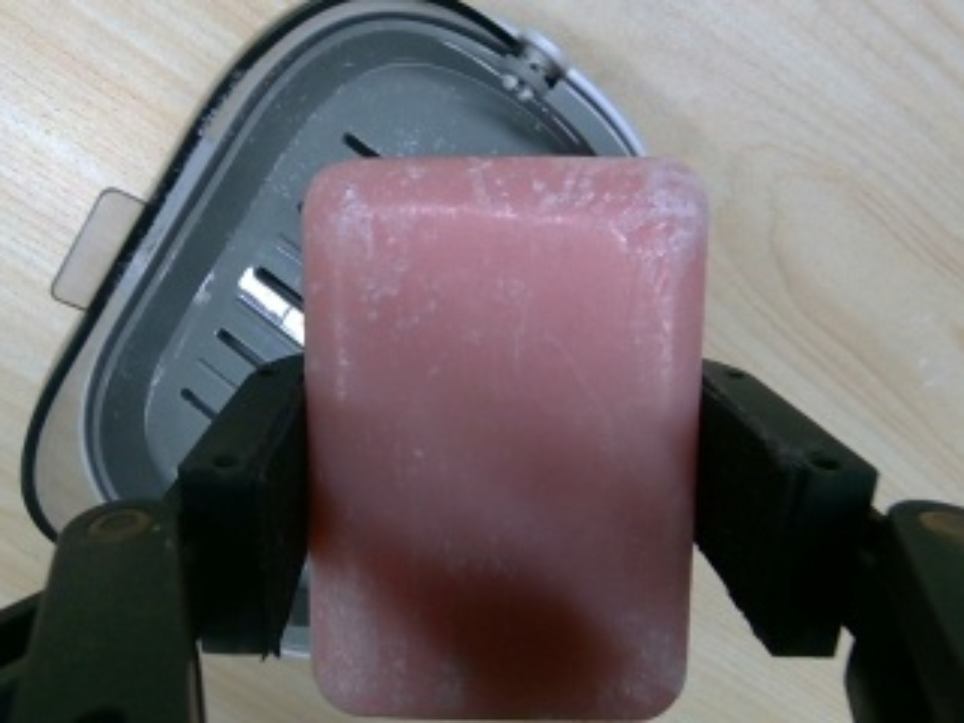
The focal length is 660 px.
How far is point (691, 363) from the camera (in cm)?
8.1
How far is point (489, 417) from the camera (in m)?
0.081
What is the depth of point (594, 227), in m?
0.076
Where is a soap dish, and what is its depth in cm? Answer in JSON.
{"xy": [372, 79], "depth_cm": 12.6}
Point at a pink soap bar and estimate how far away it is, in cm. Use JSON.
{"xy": [504, 272], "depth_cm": 7.8}
